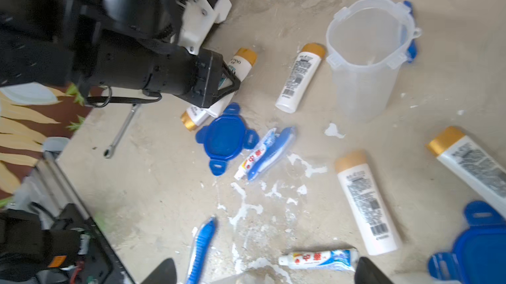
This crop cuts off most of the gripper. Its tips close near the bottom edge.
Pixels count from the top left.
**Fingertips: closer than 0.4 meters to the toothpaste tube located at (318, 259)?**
yes

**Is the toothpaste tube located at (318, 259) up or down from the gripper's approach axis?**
down

